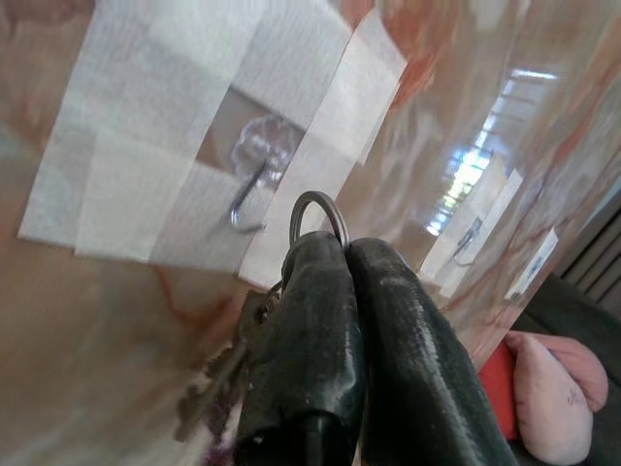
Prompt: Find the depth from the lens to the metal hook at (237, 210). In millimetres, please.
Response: ~120 millimetres

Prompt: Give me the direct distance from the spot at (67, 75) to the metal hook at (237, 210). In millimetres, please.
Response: ~57 millimetres

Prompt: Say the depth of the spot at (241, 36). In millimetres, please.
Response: ~93 millimetres

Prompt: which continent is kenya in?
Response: kenya is in africa.

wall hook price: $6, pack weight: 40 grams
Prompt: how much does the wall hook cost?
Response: $6

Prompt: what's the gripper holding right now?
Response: it's holding a metal ring with what looks like keys hanging from it.

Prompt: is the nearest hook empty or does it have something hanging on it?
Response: the nearest hook is empty.

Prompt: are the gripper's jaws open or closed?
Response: they're closed, pinched together around something thin.

